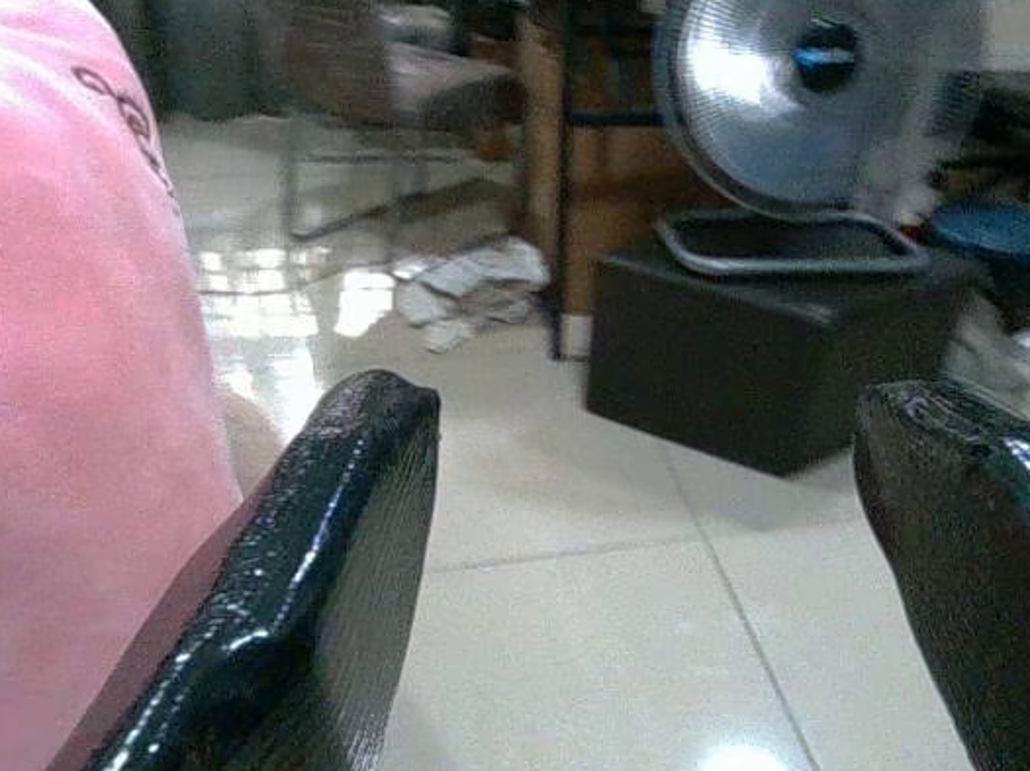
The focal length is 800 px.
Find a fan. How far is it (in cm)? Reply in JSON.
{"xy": [819, 36], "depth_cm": 104.6}
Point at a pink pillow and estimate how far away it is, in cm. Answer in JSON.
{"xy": [98, 480], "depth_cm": 24.9}
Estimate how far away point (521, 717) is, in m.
0.893
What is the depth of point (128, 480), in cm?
26.1
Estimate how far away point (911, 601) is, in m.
0.089
